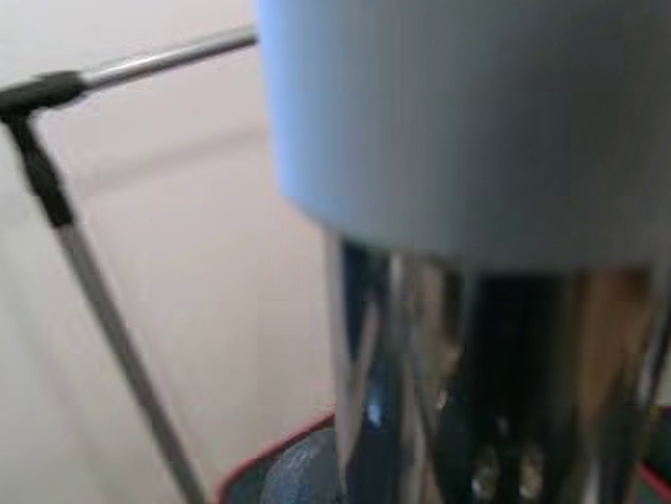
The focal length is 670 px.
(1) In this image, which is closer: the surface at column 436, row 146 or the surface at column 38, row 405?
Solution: the surface at column 436, row 146
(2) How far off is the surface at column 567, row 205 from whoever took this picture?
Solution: about 1.9in
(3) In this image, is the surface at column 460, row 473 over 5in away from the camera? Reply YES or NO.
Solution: NO
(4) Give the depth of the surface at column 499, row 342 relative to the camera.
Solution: about 2.1in
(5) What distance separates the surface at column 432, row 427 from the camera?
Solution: about 2.3in
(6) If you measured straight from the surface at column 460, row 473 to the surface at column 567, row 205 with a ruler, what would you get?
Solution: about 1.1in
